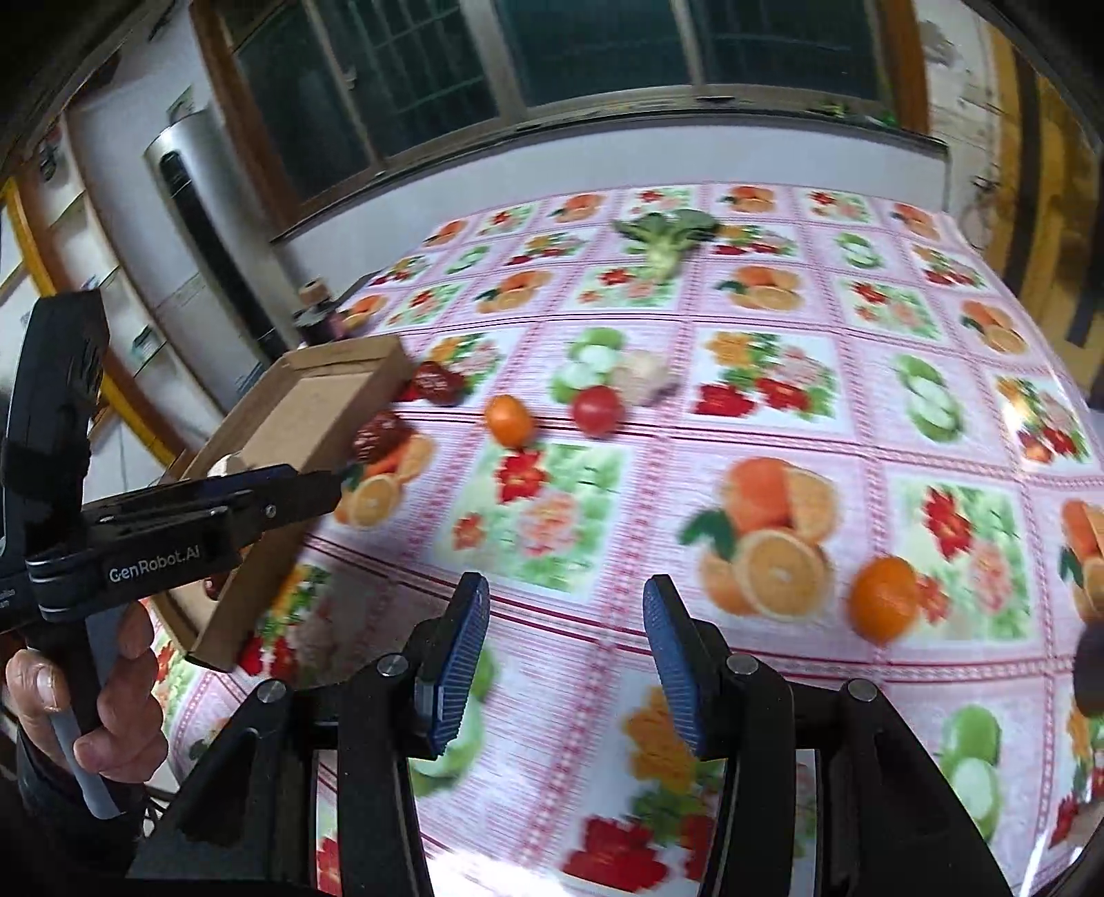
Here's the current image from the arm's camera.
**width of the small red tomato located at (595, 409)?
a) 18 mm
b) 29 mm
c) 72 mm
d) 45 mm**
b

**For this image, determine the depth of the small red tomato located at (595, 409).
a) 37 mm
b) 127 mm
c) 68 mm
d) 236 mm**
d

